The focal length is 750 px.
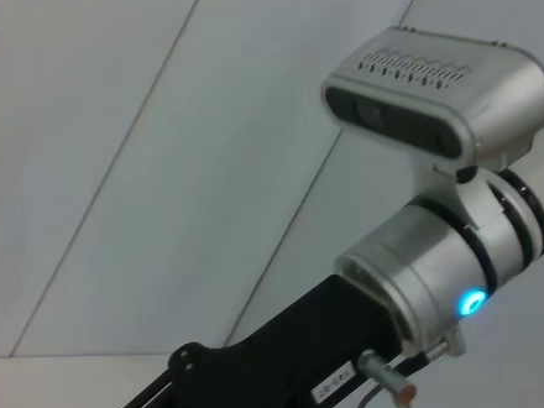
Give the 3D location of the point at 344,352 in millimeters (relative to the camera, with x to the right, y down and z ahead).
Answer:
(32, 65, 330)

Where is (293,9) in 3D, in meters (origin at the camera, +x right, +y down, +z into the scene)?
(0.019, -0.178, 0.698)

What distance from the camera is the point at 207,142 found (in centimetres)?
67.8

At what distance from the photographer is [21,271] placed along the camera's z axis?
54.9 cm

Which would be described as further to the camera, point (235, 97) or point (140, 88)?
point (235, 97)

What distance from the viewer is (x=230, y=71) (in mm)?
658

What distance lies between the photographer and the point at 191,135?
0.652 metres

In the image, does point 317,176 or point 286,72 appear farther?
point 317,176

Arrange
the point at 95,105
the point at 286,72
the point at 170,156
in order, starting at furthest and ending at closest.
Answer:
the point at 286,72 > the point at 170,156 > the point at 95,105

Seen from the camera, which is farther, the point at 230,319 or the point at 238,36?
the point at 230,319

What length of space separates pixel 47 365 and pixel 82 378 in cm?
3.2

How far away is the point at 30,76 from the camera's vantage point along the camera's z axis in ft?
1.550

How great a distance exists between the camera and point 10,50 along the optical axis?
450 millimetres

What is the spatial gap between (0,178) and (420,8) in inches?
23.02

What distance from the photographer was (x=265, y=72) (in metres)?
0.705

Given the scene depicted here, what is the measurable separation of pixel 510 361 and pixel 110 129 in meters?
0.514

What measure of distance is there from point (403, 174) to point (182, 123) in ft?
1.125

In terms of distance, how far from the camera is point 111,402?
61.5cm

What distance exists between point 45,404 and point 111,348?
158mm

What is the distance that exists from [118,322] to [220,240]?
150mm

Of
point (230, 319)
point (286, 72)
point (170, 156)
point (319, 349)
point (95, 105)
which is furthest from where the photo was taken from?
point (230, 319)

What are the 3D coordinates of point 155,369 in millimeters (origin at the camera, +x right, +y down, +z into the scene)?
(-117, 165, 745)

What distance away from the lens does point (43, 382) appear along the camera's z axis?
1.904ft
